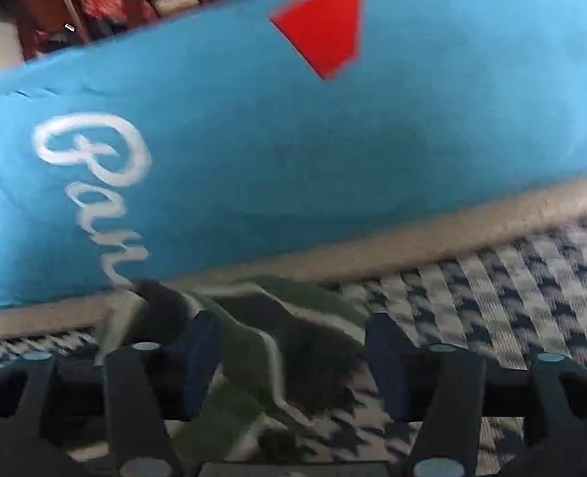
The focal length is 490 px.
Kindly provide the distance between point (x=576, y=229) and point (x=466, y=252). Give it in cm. roughly 7.9 centimeters
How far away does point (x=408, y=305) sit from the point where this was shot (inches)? roughly 11.4 inches
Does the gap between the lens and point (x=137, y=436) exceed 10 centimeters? no
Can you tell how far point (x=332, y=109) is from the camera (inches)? roughly 12.6 inches
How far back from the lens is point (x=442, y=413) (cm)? roughly 7.4 centimeters
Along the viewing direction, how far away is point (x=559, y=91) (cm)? roughly 30.8 centimeters
